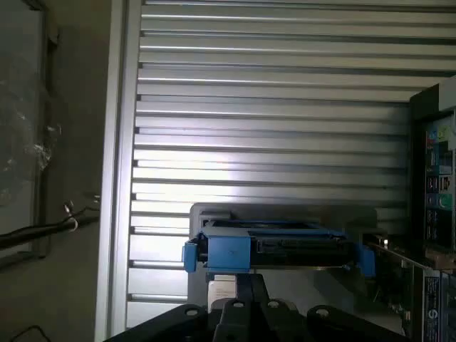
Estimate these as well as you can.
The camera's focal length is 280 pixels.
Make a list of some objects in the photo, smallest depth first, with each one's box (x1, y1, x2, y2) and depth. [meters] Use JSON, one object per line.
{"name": "black cable", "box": [0, 215, 100, 250], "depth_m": 0.528}
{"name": "clear plastic bag", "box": [0, 53, 61, 206], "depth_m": 1.045}

